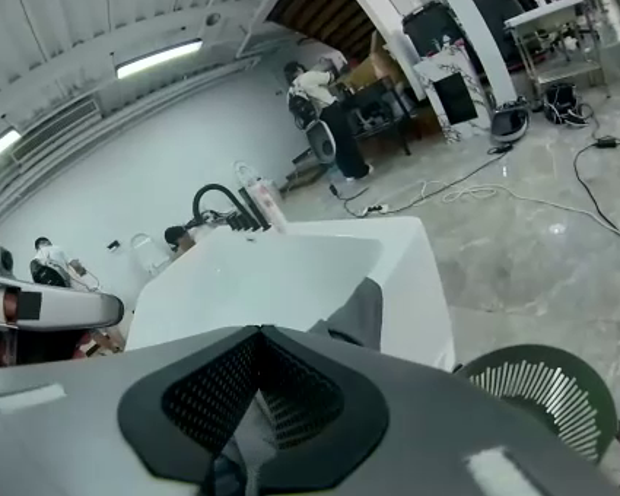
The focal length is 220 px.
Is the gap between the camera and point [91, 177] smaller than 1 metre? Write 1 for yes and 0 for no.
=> 0
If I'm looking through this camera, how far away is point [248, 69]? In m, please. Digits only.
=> 3.407
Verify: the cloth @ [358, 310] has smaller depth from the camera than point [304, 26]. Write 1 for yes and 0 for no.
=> 1
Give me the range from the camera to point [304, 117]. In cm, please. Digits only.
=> 204.5
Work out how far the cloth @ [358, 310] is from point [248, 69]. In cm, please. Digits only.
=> 488.9
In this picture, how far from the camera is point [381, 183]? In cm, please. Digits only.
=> 201.0
